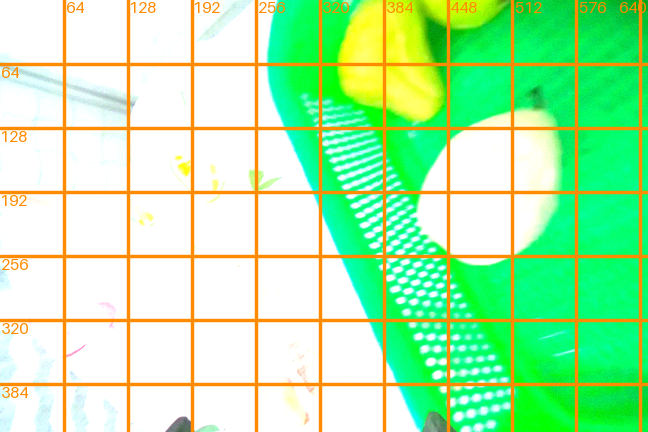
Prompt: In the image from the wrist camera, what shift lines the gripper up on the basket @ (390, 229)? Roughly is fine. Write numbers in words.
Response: six centimetres right / one centimetre up

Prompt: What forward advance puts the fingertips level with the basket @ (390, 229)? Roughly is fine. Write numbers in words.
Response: thirteen centimetres

